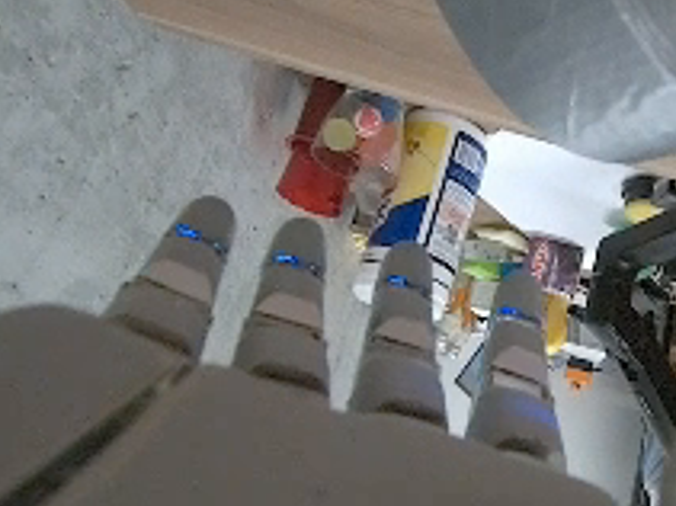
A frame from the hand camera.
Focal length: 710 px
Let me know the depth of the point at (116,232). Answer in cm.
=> It's roughly 64.5 centimeters from the lens.
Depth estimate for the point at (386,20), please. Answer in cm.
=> 43.6 centimeters, roughly.
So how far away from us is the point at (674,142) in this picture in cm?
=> The point at (674,142) sits about 16.7 centimeters away.
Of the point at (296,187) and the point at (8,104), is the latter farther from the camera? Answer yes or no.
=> no
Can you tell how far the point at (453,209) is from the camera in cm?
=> Maybe 78.5 centimeters.
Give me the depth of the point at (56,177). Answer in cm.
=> Approximately 56.0 centimeters.
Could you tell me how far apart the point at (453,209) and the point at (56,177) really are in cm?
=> Around 38.3 centimeters, point to point.
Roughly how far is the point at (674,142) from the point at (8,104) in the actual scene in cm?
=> It comes to 43.5 centimeters.
